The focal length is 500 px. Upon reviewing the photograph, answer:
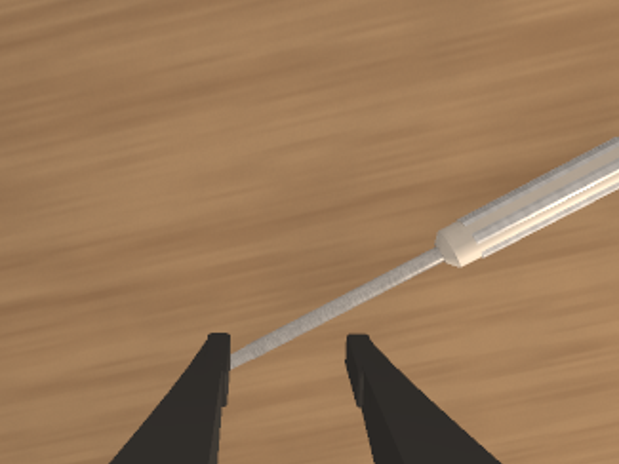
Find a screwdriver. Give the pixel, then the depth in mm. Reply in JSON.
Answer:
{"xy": [492, 227], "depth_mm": 156}

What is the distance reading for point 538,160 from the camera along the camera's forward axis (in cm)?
16.4

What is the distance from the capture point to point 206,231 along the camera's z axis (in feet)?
0.524

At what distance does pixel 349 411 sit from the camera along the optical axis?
0.625 ft

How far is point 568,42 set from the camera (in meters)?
0.151
